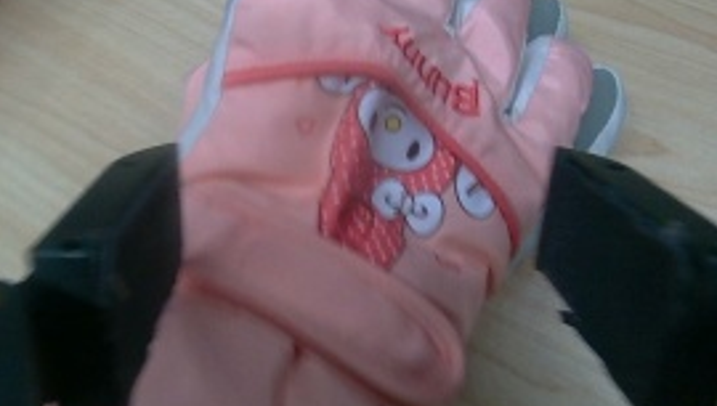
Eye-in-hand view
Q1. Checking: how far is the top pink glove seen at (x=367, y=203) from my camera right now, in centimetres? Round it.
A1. Approx. 13 centimetres.

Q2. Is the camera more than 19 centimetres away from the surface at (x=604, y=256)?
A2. No.

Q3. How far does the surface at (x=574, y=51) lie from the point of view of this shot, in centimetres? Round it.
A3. Approx. 18 centimetres.

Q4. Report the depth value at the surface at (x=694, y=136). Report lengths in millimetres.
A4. Approx. 216 millimetres.

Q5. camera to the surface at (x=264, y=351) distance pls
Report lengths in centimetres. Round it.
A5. Approx. 12 centimetres.

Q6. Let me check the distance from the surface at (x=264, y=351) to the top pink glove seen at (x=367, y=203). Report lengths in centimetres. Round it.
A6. Approx. 4 centimetres.

